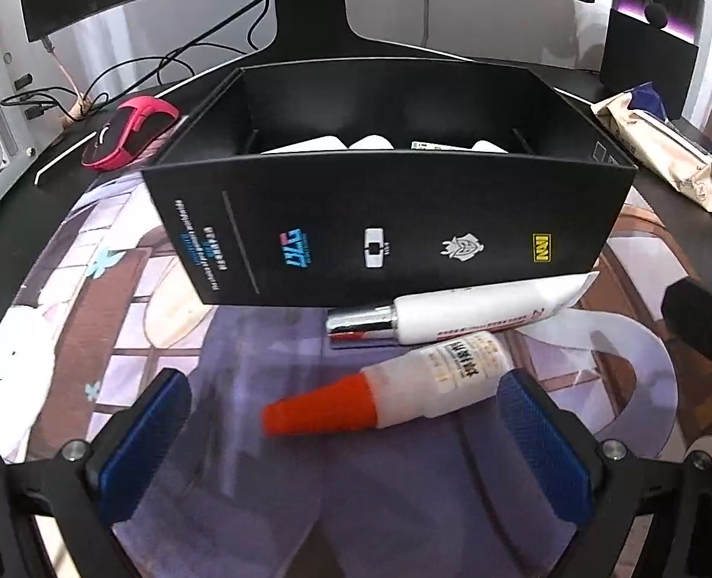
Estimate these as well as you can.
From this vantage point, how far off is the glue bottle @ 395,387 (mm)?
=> about 110 millimeters
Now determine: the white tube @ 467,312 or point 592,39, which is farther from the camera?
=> point 592,39
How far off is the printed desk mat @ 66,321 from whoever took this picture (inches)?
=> about 6.0 inches
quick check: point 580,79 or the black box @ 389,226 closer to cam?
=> the black box @ 389,226
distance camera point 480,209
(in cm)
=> about 11.4 centimeters
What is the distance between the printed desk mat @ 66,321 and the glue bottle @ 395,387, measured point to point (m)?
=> about 0.172 meters
